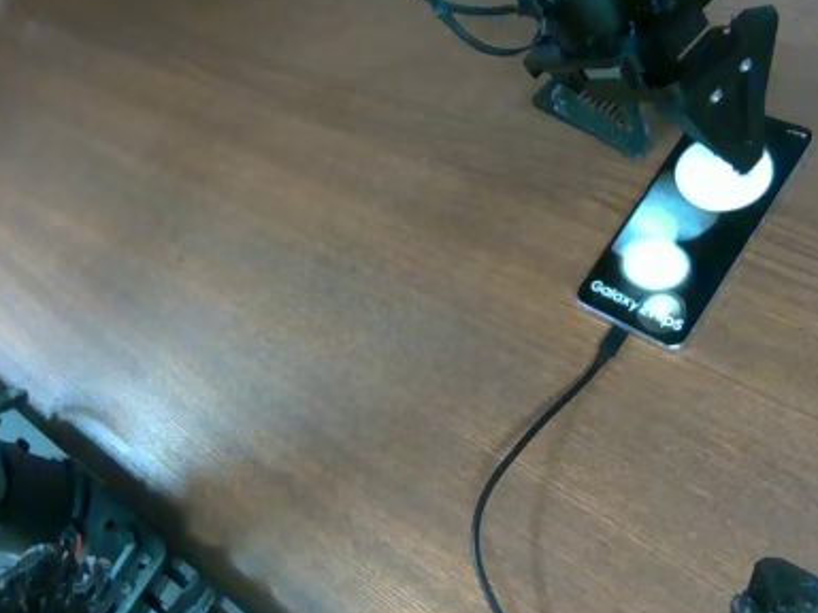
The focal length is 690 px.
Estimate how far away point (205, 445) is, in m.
0.474
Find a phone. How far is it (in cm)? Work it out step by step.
Position in the image: (682, 239)
Opposite edges: (648, 188), (743, 248)
Span in pixels = √((743 − 648)² + (248 − 188)²) = 112 px
Actual span ≈ 7.0 cm
Distance from the camera = focal length × actual span ÷ span in pixels = 690 × 7.0 ÷ 112 = 43.1 cm
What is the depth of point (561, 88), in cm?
42.4
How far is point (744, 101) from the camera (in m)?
0.342
